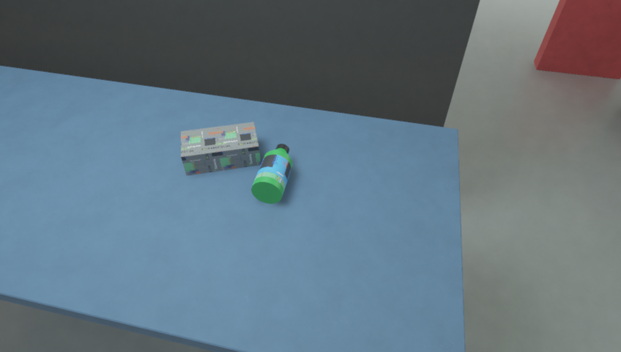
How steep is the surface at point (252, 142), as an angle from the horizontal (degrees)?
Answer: 1
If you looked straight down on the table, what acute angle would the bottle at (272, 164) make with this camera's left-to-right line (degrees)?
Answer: 79
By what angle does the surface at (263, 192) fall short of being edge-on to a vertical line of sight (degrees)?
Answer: 0
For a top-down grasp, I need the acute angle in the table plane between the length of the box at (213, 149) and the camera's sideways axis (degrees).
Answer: 12
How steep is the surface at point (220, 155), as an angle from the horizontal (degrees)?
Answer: 89
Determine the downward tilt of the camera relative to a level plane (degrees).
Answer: 45
